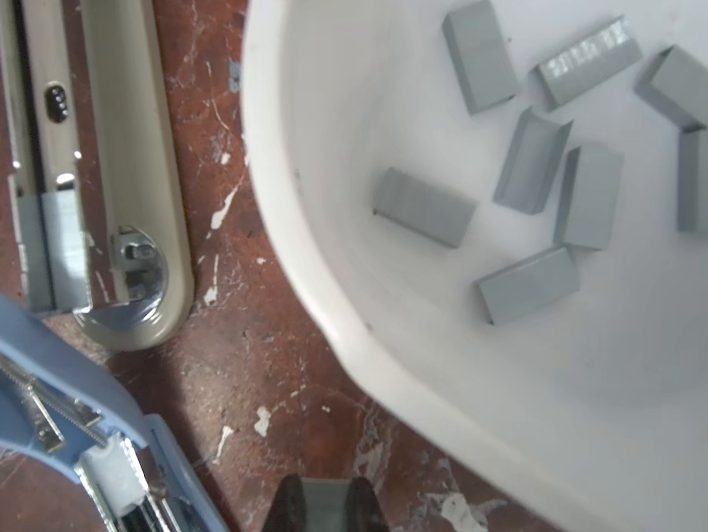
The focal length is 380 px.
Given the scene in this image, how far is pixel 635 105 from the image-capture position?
0.406 ft

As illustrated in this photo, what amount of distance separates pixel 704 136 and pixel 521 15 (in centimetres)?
6.1

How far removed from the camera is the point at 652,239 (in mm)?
126

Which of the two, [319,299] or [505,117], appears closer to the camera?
[319,299]

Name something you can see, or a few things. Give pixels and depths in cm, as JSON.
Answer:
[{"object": "open blue stapler", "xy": [23, 392], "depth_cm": 9.0}]

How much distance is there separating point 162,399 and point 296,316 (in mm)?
49

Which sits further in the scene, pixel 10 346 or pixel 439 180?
pixel 439 180

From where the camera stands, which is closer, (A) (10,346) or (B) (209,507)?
(A) (10,346)

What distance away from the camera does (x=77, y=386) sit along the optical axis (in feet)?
0.285

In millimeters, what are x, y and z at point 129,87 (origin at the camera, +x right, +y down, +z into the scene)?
(-65, -48, 107)

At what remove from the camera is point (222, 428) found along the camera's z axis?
119mm

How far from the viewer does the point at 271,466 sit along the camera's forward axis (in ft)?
0.395

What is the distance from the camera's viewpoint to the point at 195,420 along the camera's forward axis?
118mm

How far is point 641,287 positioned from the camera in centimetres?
12.7

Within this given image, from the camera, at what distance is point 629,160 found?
12.4 centimetres

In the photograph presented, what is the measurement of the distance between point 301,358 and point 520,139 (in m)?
0.090

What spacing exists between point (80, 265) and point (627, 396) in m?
0.161

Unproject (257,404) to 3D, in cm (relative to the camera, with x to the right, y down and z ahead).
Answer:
(-3.1, 4.1, 12.0)
